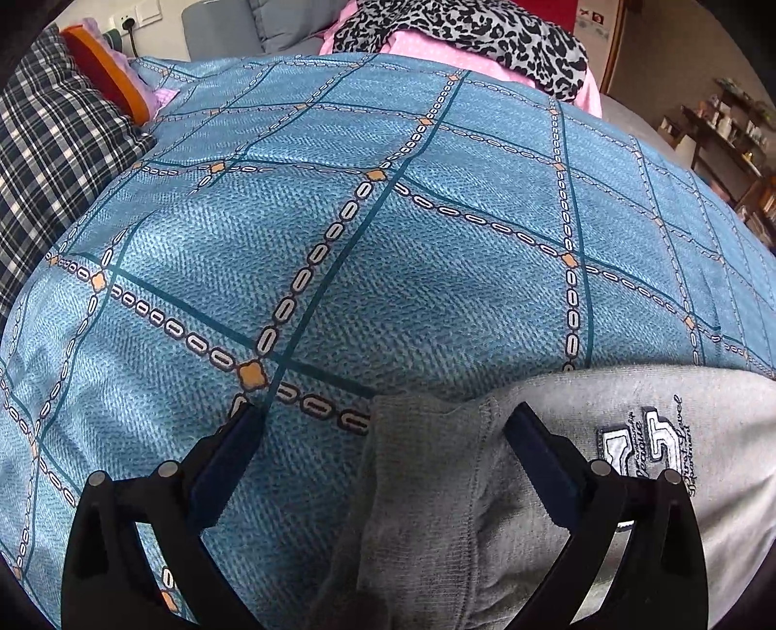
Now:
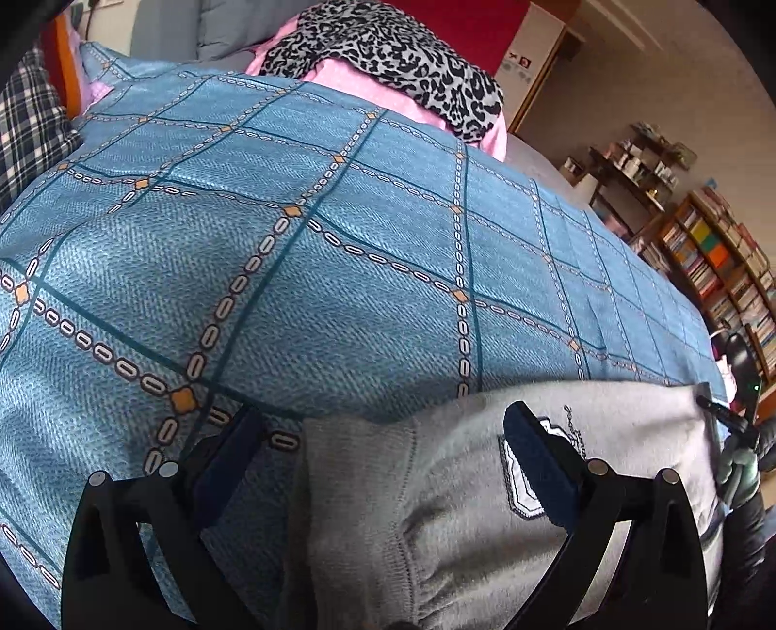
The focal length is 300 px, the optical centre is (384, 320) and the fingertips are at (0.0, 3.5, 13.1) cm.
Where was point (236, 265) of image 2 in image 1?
[316, 234]
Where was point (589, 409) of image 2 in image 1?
[699, 401]
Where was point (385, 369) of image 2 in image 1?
[481, 345]
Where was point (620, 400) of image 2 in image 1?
[730, 392]
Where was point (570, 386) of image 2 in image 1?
[680, 372]
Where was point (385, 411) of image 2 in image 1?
[478, 396]
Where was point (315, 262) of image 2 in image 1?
[405, 225]
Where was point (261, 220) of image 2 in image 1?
[341, 186]
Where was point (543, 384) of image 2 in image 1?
[652, 367]
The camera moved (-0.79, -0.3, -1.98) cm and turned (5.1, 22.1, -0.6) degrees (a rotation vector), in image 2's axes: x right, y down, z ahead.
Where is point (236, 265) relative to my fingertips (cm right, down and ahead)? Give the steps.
In image 1: (316, 234)
Lens distortion: too large to triangulate
Depth ≈ 14.6 cm
Right of the camera ≈ -8.0 cm
Down from the camera ≈ -2.9 cm
Offset = (right, down, depth) − fingertips = (-8.0, -2.9, 14.6) − (0.0, 3.5, 13.1) = (-8.0, -6.4, 1.5) cm
Between the fingers? no
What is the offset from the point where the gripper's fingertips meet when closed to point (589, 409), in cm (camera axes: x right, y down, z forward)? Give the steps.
In image 1: (699, 401)
Lens distortion: too large to triangulate
Depth ≈ 18.2 cm
Right of the camera ≈ 15.7 cm
Down from the camera ≈ 6.9 cm
Offset = (right, down, depth) − fingertips = (15.7, 6.9, 18.2) − (0.0, 3.5, 13.1) = (15.7, 3.4, 5.1) cm
Between the fingers? no
